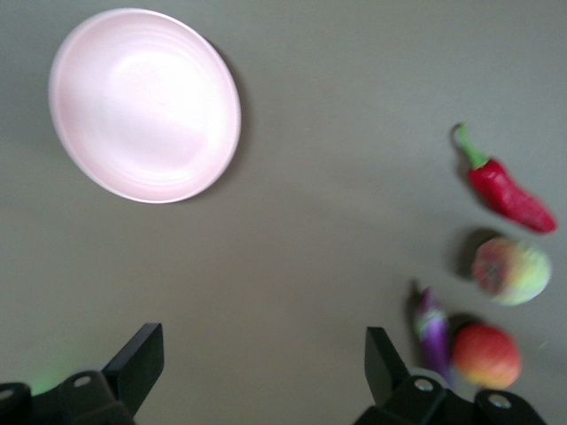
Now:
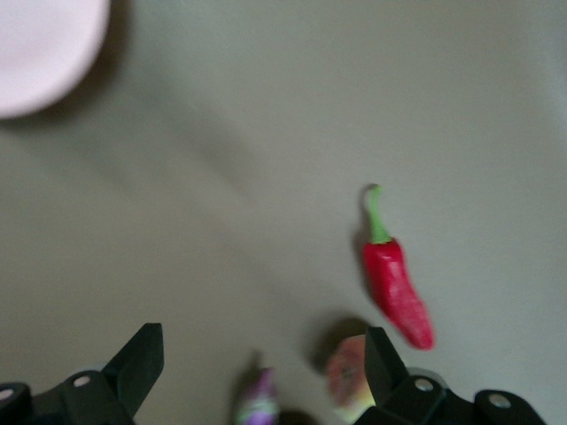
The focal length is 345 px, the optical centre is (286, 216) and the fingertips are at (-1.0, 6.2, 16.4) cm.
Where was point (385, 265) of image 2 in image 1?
[491, 181]
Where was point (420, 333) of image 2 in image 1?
[541, 220]
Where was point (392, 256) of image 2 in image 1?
[494, 172]
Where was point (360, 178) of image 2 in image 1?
[445, 124]
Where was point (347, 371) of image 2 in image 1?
[490, 269]
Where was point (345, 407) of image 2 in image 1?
[500, 294]
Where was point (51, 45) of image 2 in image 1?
[209, 140]
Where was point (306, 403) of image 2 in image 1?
[466, 304]
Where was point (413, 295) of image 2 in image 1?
[522, 194]
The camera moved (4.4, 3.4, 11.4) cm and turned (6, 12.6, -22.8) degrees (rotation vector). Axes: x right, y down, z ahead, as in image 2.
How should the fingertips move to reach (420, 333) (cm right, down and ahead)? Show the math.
In image 1: (541, 220)
Lens distortion: small
Without the rotation = (541, 220) rotated by (-6, -12.6, 22.8) degrees = (419, 328)
Parallax in y = 328 - 333 = -5 px, too small to triangulate
Estimated depth ≈ 33.7 cm
Right of the camera ≈ 13.2 cm
Down from the camera ≈ 11.6 cm
From the fingertips = (right, down, depth) - fingertips = (13.2, 11.6, 33.7) - (-1.0, 6.2, 16.4) = (14.2, 5.4, 17.3) cm
Is that point where the fingertips would close? no
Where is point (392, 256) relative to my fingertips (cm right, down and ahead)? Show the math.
In image 1: (494, 172)
Lens distortion: small, but there's too little parallax to triangulate reliably
Estimated depth ≈ 30.6 cm
Right of the camera = (x - centre x) * depth / focal length = (392 - 286) * 30.6 / 345 = 9.4 cm
Down from the camera = (y - centre y) * depth / focal length = (256 - 216) * 30.6 / 345 = 3.5 cm
From the fingertips = (right, down, depth) - fingertips = (9.4, 3.5, 30.6) - (-1.0, 6.2, 16.4) = (10.4, -2.7, 14.2) cm
Is that point where the fingertips would close? no
